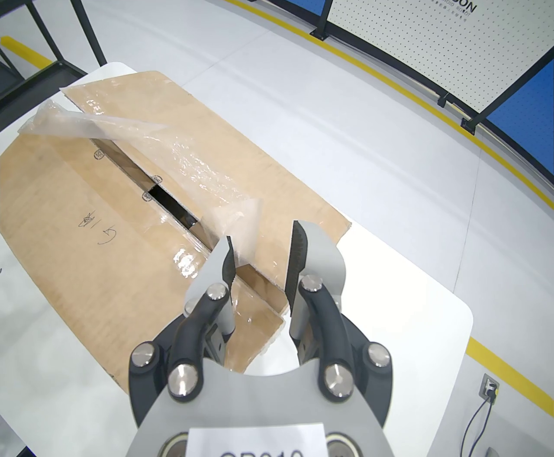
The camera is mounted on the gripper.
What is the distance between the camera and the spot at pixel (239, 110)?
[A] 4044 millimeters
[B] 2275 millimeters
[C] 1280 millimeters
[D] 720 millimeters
C
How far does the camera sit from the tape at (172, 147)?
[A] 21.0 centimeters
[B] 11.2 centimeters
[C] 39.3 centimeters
A
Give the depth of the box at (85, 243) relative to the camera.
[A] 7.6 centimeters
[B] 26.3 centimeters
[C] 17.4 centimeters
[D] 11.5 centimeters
C
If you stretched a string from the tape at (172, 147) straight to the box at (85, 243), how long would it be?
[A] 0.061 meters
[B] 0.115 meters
B
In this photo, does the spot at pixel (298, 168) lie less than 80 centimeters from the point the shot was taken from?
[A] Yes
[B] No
B
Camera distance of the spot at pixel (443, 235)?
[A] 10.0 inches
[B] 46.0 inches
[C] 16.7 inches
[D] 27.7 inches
B
